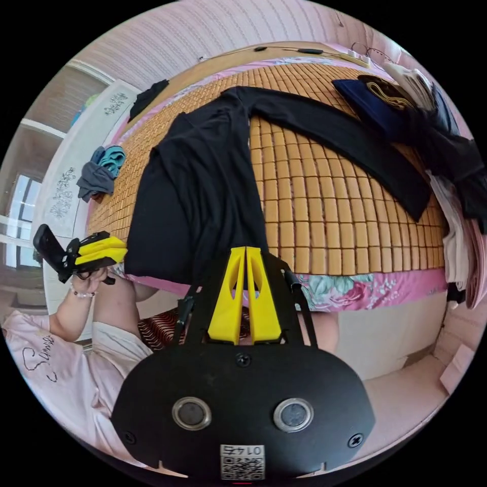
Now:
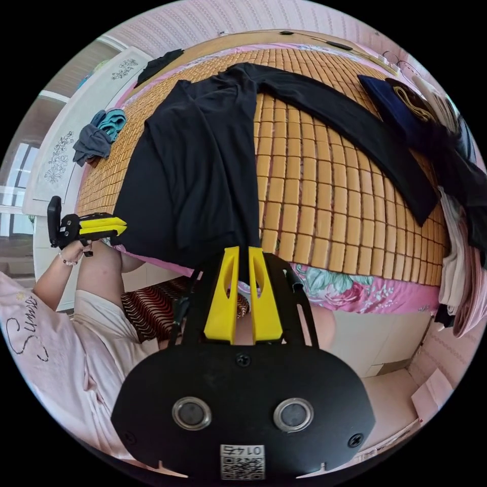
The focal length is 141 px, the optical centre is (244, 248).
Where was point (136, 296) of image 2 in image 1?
[152, 322]
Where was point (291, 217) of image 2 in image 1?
[288, 233]
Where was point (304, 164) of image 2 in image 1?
[293, 183]
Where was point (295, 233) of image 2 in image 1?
[293, 247]
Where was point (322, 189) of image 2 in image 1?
[312, 204]
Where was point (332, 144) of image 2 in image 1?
[316, 159]
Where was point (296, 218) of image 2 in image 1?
[292, 234]
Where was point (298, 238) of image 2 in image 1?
[296, 251]
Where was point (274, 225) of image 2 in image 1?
[273, 243]
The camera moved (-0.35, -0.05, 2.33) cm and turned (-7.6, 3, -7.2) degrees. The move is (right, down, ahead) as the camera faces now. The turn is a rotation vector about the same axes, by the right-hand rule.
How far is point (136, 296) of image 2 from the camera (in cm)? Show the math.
In image 1: (152, 322)
Lens distortion: too large to triangulate
Depth by eye ≈ 32.5 cm
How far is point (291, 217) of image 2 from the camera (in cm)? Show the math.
In image 1: (288, 233)
Lens distortion: small
Without the rotation = (288, 233) rotated by (7.6, -3, 7.2) degrees = (284, 219)
Parallax in x = 284 − 291 = -7 px, too small to triangulate
Depth by eye ≈ 17.4 cm
